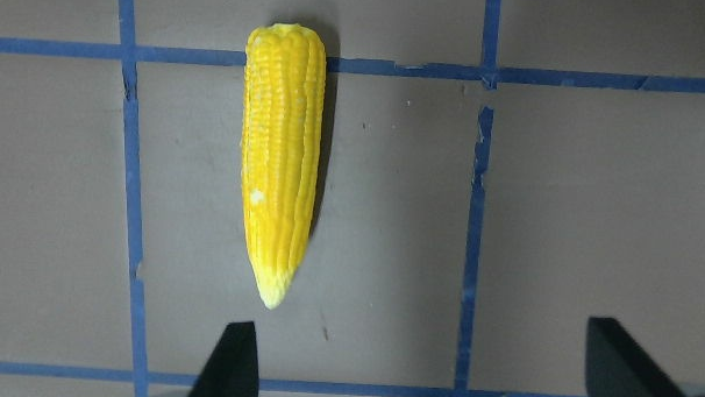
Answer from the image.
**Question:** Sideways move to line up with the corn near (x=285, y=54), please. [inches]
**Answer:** Left 2.5 in

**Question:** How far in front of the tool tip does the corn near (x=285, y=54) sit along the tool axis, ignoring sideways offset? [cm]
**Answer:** 16.3 cm

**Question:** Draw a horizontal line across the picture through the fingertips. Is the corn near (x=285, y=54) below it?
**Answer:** No

